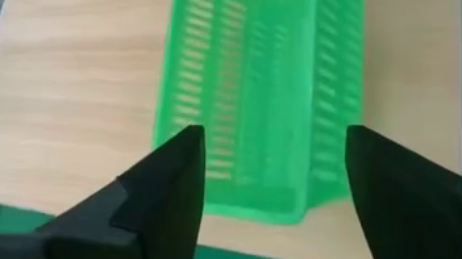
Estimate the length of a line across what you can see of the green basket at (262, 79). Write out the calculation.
Actual size ≈ 10.6 cm
Edges: (167, 43), (361, 69)
Size in the image = sqrt((361 - 167)^2 + (69 - 43)^2) = 196 px
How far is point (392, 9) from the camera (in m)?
0.267
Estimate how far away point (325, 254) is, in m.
0.241
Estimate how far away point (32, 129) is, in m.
0.355
